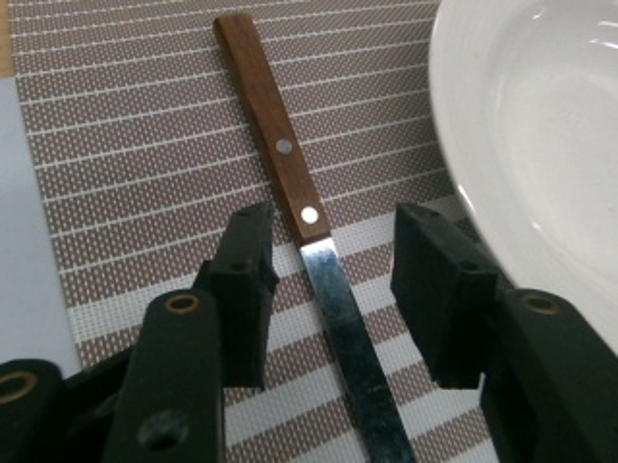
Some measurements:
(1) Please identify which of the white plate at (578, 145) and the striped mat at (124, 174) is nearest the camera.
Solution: Looking at the white plate at (578, 145) and the striped mat at (124, 174), what sits nearer the lens is the striped mat.
